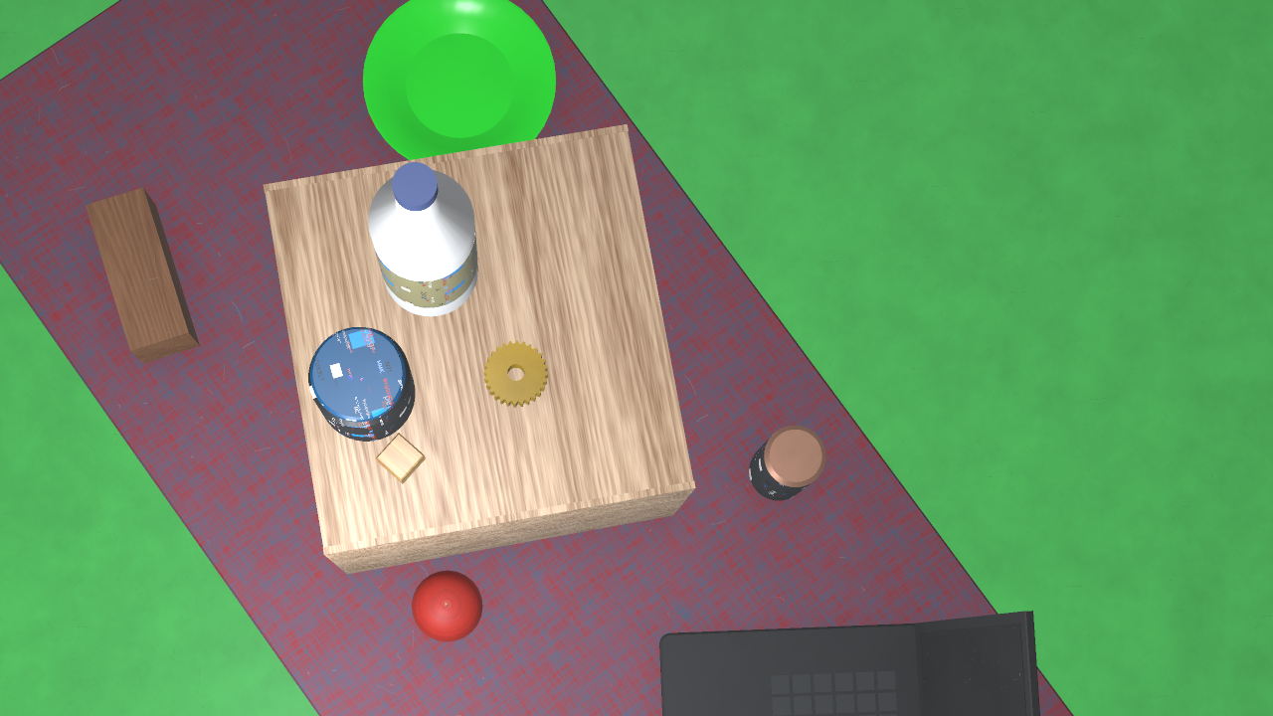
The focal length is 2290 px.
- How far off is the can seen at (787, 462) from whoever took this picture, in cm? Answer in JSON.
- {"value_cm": 194}
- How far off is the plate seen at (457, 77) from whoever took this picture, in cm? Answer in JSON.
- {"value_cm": 211}
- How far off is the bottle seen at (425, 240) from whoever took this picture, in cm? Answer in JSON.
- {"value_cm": 160}
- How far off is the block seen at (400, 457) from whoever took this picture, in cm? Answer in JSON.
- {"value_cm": 178}
